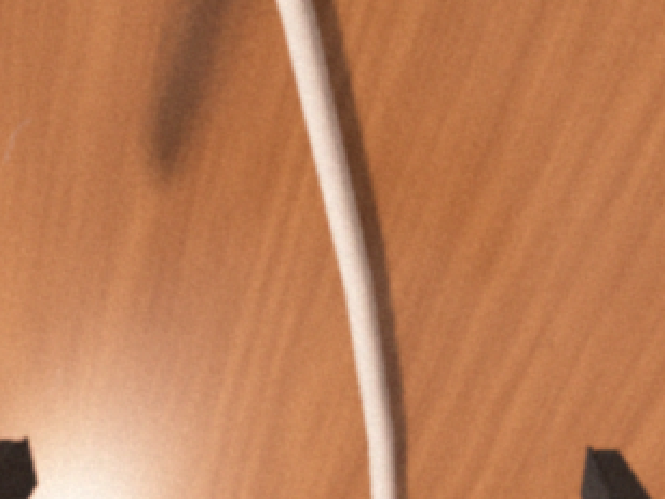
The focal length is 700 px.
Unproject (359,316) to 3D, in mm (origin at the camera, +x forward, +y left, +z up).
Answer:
(154, -6, -14)

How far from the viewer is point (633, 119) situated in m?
0.139

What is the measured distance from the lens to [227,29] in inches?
5.24

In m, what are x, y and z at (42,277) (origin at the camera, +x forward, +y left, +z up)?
(0.159, 0.065, -0.006)

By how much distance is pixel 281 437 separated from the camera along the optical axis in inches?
6.99

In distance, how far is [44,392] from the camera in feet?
0.568

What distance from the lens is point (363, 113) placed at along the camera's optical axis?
14.0 centimetres

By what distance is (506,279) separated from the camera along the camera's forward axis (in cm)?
15.6

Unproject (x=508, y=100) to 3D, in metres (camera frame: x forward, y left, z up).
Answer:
(0.138, -0.035, 0.030)

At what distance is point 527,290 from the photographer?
0.157 metres

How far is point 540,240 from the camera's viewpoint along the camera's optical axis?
5.97 inches

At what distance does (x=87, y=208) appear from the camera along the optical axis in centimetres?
15.1

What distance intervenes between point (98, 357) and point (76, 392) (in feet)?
0.040
